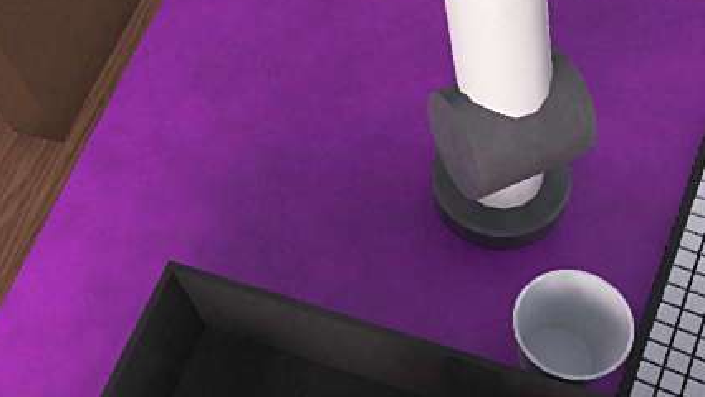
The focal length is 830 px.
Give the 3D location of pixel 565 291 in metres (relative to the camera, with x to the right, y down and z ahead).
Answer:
(0.174, 0.077, 0.683)

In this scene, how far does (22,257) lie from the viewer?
71.16 inches

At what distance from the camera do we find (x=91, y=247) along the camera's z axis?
2.643 ft

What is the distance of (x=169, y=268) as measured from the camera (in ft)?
2.140

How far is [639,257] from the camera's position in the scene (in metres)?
0.760

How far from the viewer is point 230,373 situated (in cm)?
72.7

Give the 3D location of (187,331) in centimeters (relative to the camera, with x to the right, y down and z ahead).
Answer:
(-14.3, 11.5, 71.5)

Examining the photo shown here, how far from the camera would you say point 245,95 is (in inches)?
34.94

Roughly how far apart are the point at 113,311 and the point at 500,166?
380mm

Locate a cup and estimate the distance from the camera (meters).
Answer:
(571, 328), 0.720 meters

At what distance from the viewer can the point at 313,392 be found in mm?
713

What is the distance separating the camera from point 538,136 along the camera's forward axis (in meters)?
0.663
